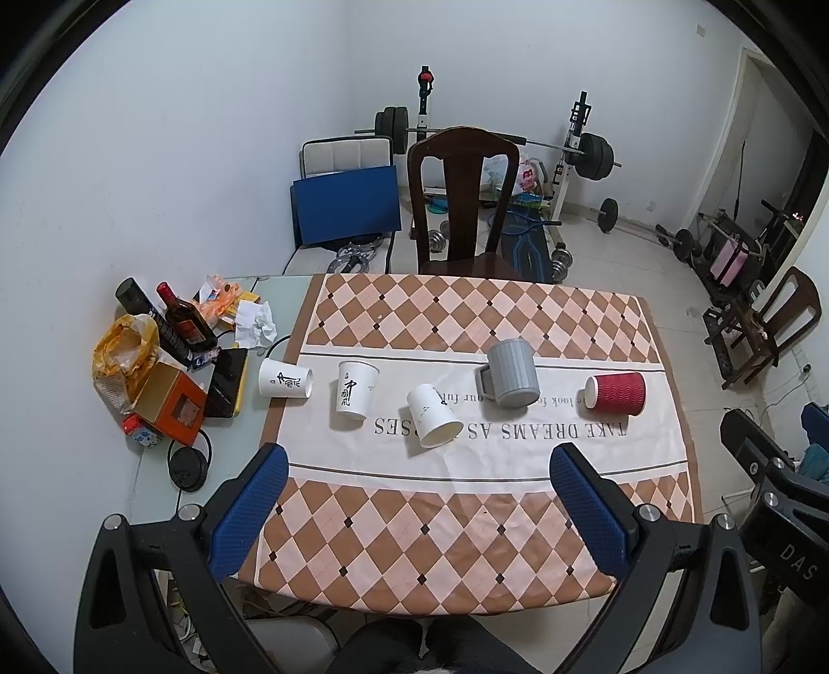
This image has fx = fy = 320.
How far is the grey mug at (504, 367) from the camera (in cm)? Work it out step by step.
Physical size ≈ 11.7 cm
Opposite edges: (500, 341), (511, 408)
Size in the image = √((511 - 500)² + (408 - 341)²) = 68 px
Depth = focal length × physical size / size in the image = 320 × 11.7 / 68 = 55.1 cm
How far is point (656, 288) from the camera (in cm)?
181.8
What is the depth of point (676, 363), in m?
1.450
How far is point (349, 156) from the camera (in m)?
1.147
